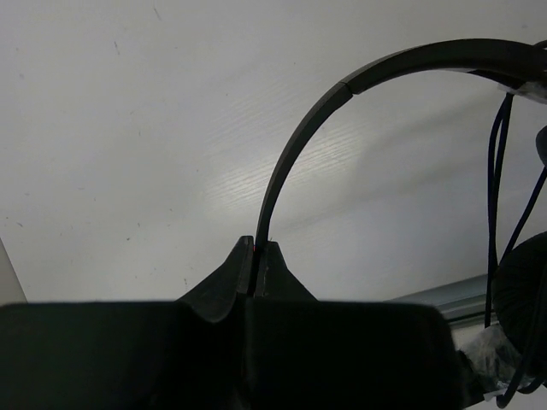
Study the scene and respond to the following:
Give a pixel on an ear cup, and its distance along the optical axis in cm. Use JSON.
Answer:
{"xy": [523, 290], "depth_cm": 15.0}

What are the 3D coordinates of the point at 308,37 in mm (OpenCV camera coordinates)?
(35, -167, 325)

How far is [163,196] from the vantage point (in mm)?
396

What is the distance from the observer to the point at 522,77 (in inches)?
3.90

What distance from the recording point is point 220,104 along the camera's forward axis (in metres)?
0.36

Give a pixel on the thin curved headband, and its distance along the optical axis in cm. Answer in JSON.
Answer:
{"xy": [295, 145], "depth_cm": 11.6}

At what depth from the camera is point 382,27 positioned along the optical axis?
306mm

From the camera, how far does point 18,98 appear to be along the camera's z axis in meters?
0.44

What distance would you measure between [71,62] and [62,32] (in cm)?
3.8

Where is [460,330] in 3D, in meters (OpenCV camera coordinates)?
(0.181, 0.118, 0.322)

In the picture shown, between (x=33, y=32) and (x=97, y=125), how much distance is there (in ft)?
0.48

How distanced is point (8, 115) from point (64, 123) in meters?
0.10

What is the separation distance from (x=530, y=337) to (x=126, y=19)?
45.4 cm

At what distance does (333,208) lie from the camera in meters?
0.34

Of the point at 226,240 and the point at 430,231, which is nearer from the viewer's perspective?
the point at 430,231

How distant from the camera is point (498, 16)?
0.918 feet

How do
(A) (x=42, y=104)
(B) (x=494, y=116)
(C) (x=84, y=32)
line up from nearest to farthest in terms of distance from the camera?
(B) (x=494, y=116) → (C) (x=84, y=32) → (A) (x=42, y=104)

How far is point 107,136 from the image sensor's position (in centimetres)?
40.7

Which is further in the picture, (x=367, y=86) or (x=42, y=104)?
(x=42, y=104)
